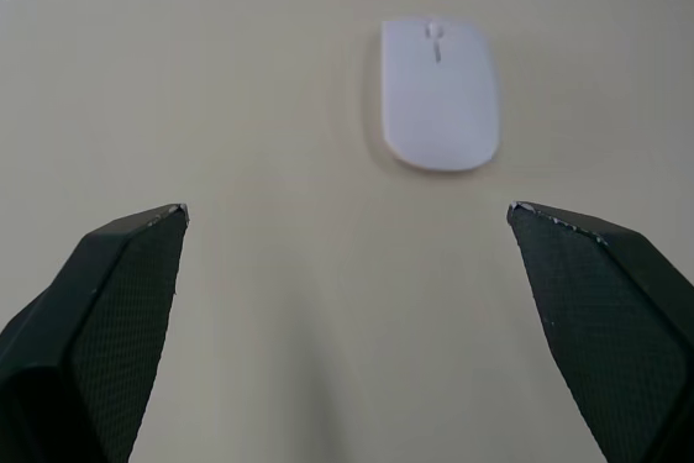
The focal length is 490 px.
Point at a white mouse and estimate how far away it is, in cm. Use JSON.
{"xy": [440, 90], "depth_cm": 25.5}
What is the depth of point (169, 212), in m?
0.092
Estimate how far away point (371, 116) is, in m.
0.252
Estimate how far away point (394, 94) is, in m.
0.258
